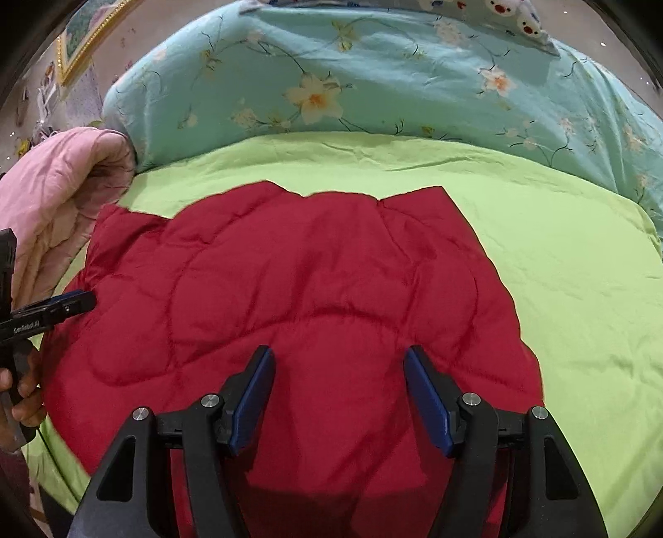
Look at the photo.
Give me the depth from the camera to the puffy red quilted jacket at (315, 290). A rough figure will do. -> about 126 mm
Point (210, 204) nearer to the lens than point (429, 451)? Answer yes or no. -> no
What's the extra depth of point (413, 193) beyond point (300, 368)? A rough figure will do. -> about 86 mm
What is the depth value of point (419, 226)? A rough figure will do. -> about 153 mm
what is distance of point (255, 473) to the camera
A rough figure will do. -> about 74 mm
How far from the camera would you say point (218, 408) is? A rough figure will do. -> about 67 mm
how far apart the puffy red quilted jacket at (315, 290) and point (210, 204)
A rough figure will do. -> about 140 mm
